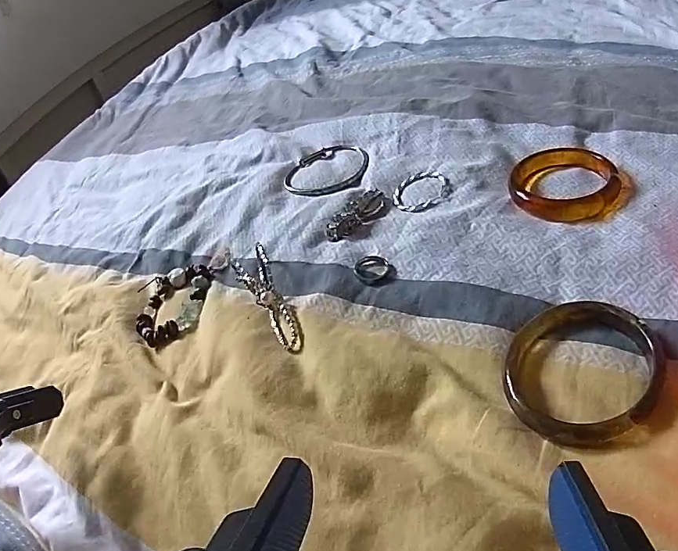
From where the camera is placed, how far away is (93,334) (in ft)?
1.14

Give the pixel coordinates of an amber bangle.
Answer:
[568,184]

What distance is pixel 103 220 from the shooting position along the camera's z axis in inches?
19.55

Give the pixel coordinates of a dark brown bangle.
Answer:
[580, 384]

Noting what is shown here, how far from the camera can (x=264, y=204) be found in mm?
381

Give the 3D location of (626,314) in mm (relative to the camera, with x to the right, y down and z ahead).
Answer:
(134, 15, 197)

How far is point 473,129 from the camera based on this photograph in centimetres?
36.8

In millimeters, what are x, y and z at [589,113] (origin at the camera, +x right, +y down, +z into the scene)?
(196, -140, 342)

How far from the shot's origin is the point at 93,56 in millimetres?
1436

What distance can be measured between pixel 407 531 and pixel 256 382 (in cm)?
11.3

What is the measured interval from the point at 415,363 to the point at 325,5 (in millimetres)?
1049

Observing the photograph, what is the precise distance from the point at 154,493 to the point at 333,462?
104 mm

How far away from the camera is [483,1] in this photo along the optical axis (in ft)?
2.29

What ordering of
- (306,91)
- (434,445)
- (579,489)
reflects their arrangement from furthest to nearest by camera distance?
1. (306,91)
2. (434,445)
3. (579,489)

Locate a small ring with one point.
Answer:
[375,268]

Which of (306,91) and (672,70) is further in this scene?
(306,91)

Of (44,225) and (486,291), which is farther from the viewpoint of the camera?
(44,225)

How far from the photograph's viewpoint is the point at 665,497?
14.0 cm

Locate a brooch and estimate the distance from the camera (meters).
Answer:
(354, 217), 0.332 meters

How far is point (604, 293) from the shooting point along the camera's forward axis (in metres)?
0.22

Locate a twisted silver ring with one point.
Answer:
(421,192)

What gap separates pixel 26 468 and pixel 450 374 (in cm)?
30.6
